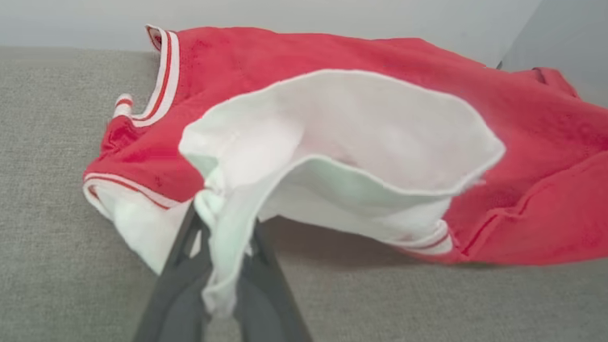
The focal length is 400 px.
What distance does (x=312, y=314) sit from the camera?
7.53 inches

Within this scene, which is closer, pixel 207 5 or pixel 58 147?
pixel 58 147

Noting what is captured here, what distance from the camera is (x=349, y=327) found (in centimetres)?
19.3

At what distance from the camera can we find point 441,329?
0.20 meters

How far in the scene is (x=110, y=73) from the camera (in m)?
0.28

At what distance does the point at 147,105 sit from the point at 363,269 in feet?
0.57

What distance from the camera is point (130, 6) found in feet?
1.50

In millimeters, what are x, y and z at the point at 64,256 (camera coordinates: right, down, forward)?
(-114, 42, 176)

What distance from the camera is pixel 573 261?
0.819ft

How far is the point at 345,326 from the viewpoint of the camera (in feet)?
0.63

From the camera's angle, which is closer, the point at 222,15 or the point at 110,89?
the point at 110,89

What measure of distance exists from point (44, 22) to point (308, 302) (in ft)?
1.55

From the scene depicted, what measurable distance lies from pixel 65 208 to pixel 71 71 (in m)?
0.13

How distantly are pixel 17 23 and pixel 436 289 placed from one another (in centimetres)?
52.3

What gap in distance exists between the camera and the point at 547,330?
0.715ft

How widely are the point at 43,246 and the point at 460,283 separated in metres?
0.21

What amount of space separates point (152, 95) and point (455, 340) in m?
0.22

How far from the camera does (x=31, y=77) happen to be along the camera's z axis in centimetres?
25.3

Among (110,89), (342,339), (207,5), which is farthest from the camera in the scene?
(207,5)

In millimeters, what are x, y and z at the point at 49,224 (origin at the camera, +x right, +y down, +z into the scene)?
(-128, 28, 184)

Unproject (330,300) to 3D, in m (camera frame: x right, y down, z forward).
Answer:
(0.011, 0.061, 0.198)

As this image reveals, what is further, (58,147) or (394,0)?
(394,0)

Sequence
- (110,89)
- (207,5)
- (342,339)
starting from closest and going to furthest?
(342,339) < (110,89) < (207,5)
